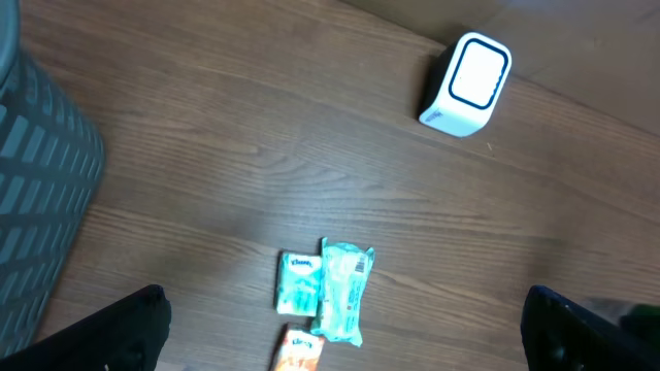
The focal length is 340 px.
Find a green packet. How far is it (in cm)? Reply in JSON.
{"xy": [347, 261], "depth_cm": 44.3}
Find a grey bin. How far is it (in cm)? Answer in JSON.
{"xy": [52, 142], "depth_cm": 25.8}
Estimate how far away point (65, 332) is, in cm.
6.6
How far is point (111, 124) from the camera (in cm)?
40.7
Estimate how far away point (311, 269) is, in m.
0.423
